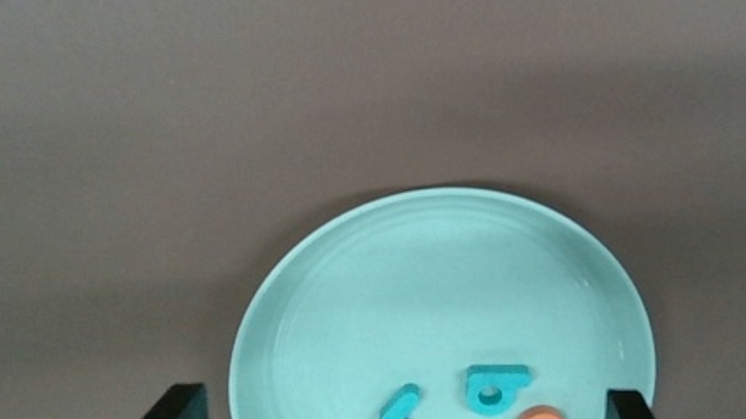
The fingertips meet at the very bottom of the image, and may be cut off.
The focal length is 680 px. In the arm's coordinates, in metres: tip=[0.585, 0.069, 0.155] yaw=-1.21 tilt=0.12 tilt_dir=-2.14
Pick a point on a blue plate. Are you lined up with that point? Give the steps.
Blue plate: pixel (427, 284)
Where the gripper would land: (406, 218)
Error right in the image: about 0.009 m
Error up in the image: about -0.035 m
Image right, in the arm's axes = (cos(yaw), sin(yaw)) = (cos(-1.21), sin(-1.21)) = (0.353, -0.936)
Image up, in the arm's axes = (-sin(yaw), cos(yaw)) = (0.936, 0.353)
Move = error right * image right + error up * image up = 0.009 * (0.353, -0.936) + (-0.035) * (0.936, 0.353) = (-0.030, -0.021) m
Target = tip + move = (0.585, 0.069) + (-0.030, -0.021) = (0.555, 0.048) m
Length of the move = sqrt((-0.030)^2 + (-0.021)^2) = 0.037 m
Lined up (within 0.02 m)? 0.037 >= 0.02, so no
